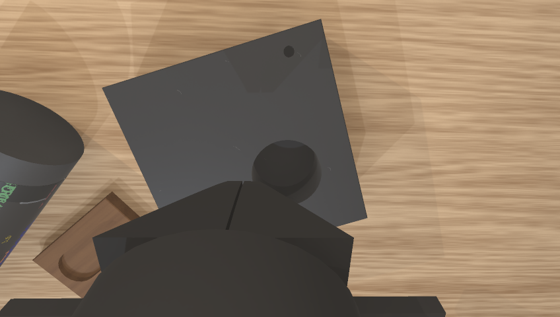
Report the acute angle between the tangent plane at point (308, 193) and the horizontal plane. ~89°
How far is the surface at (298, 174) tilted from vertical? ~90°
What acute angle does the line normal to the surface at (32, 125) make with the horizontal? ~0°
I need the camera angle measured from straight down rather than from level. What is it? ~19°
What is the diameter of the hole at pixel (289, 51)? ~0.2 inches
